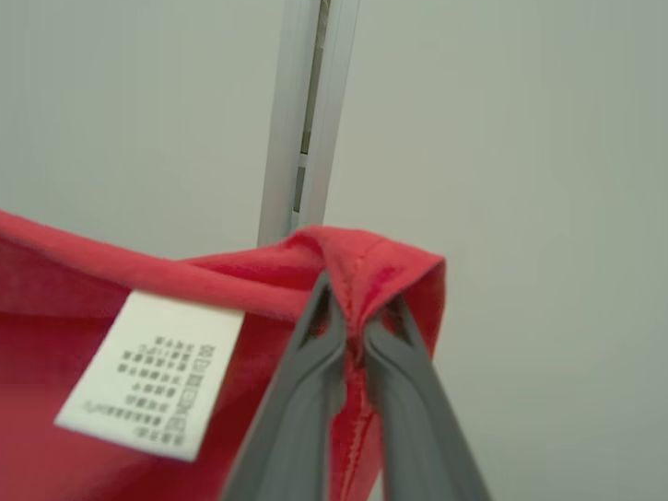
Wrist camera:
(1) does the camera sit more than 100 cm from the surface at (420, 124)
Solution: no
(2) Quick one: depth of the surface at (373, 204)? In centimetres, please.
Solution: 53.6 cm
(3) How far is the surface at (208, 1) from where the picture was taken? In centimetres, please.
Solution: 53.0 cm
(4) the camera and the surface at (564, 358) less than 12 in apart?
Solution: no
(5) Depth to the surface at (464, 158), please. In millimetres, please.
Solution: 502 mm
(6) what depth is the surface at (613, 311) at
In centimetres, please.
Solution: 50.2 cm
